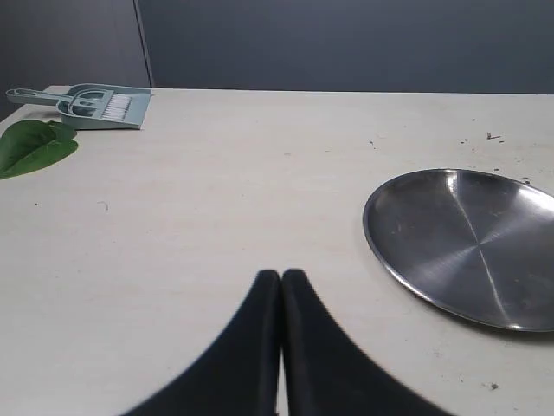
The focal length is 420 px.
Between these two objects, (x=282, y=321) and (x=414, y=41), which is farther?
(x=414, y=41)

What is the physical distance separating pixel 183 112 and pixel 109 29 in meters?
0.510

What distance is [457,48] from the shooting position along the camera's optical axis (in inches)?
36.02

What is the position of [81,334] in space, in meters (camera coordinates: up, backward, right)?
(-0.104, -0.307, -0.138)

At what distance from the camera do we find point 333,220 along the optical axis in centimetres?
41.0

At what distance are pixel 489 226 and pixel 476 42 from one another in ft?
2.148

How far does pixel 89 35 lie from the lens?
0.995 metres

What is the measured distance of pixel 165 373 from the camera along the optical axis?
0.922 feet

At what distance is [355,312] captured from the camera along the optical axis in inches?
12.59

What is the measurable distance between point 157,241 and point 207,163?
138 mm

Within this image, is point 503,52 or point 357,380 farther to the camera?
point 503,52

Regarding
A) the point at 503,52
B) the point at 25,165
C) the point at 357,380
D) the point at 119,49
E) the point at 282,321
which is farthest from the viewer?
the point at 119,49

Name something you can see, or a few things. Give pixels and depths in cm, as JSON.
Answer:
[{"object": "green leaf", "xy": [35, 146], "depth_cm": 52.0}]

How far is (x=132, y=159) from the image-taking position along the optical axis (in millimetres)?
511

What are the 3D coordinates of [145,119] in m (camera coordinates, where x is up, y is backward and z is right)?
(0.098, -0.600, -0.182)

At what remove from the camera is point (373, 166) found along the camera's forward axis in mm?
490

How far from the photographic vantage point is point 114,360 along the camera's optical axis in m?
0.290

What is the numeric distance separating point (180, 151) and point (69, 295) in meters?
0.233
